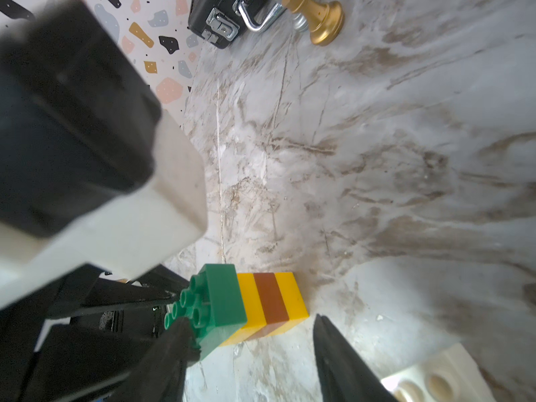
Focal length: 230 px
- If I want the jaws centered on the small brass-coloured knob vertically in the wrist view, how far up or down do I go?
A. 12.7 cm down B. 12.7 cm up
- B
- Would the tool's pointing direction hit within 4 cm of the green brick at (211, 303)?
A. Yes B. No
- A
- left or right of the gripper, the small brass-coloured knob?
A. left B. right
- B
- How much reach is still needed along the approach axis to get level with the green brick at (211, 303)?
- 1.9 cm
